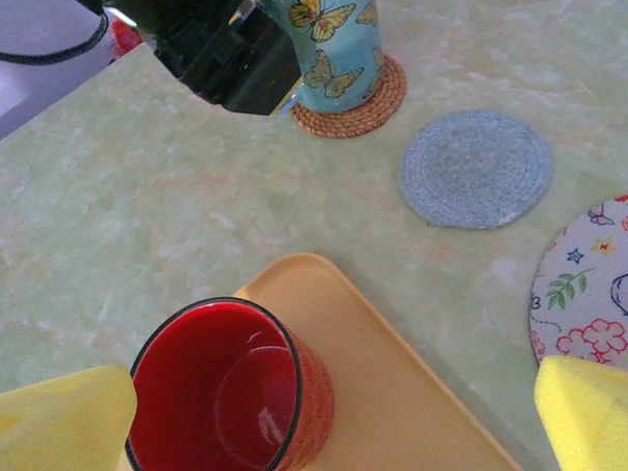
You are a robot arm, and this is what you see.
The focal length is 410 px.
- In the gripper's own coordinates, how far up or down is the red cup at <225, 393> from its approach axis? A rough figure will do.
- For the arm to point straight at the red cup at <225, 393>, its up/down shift in the end effector's frame is 0.14 meters down.
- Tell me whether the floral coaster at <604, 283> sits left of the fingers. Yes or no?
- no
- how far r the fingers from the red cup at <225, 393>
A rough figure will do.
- My estimate: 0.19 meters.
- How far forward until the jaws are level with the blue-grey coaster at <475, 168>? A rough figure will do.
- 0.22 meters along the approach axis.
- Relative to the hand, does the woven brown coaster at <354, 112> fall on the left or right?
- right
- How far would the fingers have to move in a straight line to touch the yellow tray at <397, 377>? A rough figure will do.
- That's about 0.17 meters.
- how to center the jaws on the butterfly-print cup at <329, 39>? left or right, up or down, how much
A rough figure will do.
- Shift it 0.00 meters to the left and 0.07 meters up.
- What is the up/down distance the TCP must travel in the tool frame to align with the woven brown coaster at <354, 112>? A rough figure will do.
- Estimate: 0.01 meters up.
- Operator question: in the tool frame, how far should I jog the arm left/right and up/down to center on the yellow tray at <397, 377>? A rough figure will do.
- To center the yellow tray at <397, 377> on the tool axis, the gripper moves 0.04 meters to the right and 0.12 meters down.
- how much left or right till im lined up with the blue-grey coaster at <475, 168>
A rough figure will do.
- Best guess: 0.11 meters to the right.
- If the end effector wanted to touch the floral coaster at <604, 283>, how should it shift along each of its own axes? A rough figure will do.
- In gripper coordinates, the offset from the fingertips to the floral coaster at <604, 283> is 0.17 meters to the right, 0.07 meters down and 0.14 meters forward.
